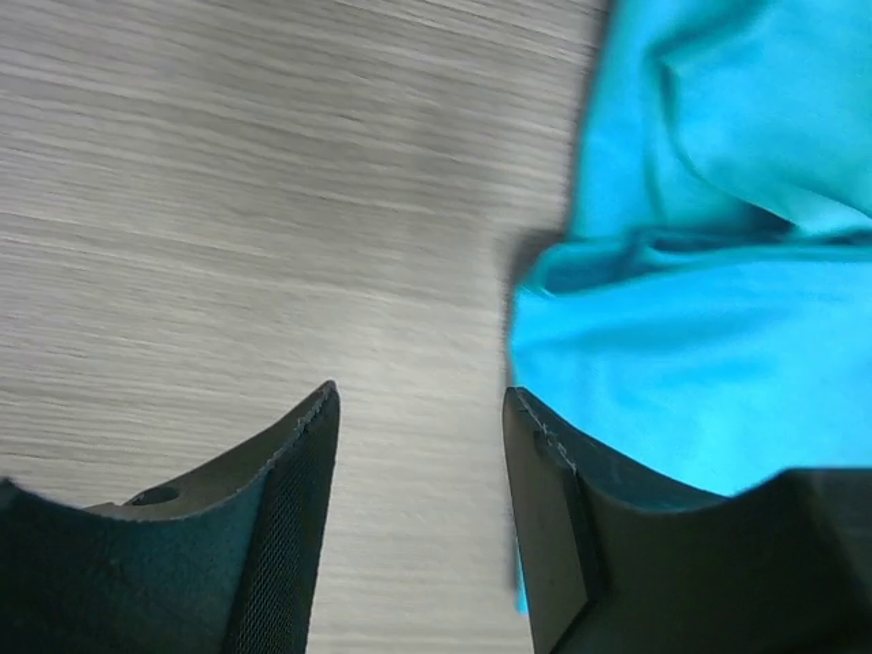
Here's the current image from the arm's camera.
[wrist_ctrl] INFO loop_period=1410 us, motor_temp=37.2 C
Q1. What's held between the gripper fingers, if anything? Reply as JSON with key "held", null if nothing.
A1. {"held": null}

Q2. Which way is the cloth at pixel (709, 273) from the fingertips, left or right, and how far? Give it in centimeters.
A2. 10.7 cm to the right

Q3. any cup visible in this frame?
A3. No, no cup in view.

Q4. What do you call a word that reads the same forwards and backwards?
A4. It's called a palindrome.

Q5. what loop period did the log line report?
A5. The log line reported a loop period of 1410 us.

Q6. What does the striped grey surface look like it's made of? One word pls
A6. Wood

